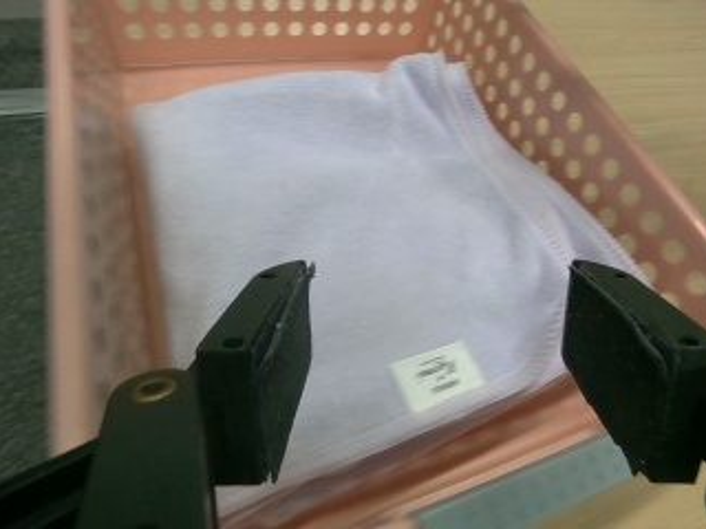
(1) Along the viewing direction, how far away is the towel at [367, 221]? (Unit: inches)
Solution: 8.0 in
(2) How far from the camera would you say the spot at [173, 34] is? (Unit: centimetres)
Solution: 28.0 cm
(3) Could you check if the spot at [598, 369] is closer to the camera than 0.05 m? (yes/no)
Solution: no
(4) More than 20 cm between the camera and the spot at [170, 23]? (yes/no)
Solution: yes
